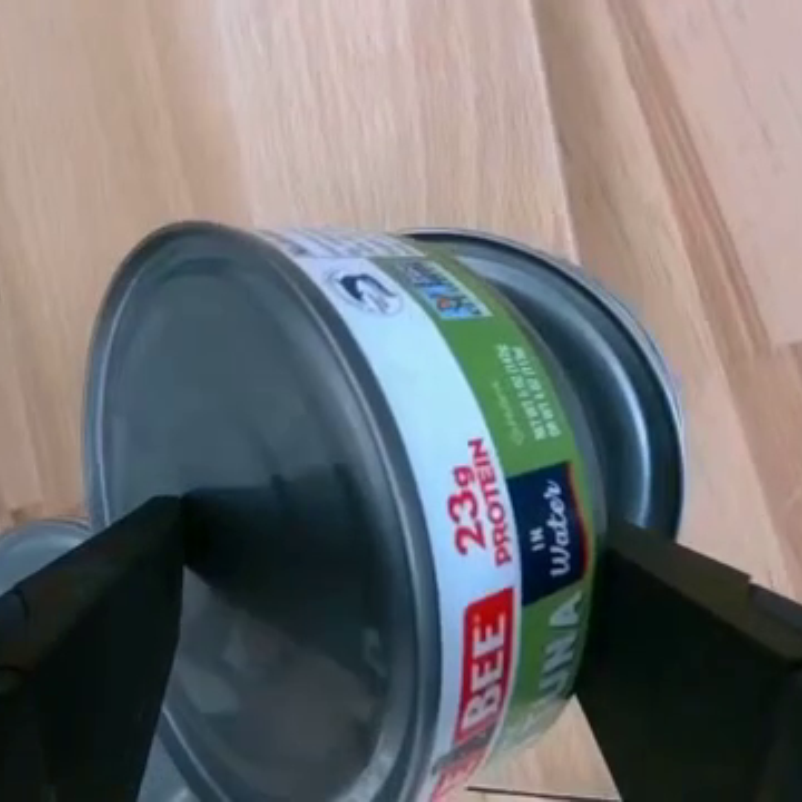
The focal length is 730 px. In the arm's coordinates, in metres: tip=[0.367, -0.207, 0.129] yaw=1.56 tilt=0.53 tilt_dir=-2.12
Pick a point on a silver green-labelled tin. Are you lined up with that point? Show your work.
Silver green-labelled tin: at (335, 513)
Spot straight below the gripper: (372, 525)
Offset right in the picture ≈ 0.005 m, after correcting for the viewing angle (in raw pixels, the point is left of the landing spot)
Offset up in the picture ≈ 0.008 m
Picture right, in the arm's axes = (cos(yaw), sin(yaw)) = (cos(1.56), sin(1.56)) = (0.011, 1.000)
Picture up, in the arm's axes = (-sin(yaw), cos(yaw)) = (-1.000, 0.011)
Move = offset right · picture right + offset up · picture up = 0.005 · (0.011, 1.000) + 0.008 · (-1.000, 0.011) = (-0.008, 0.005) m
Target = tip + move = (0.367, -0.207) + (-0.008, 0.005) = (0.359, -0.202) m
Length of the move = √((-0.008)² + 0.005²) = 0.009 m
Lined up (within 0.02 m)? 0.009 < 0.02, so yes
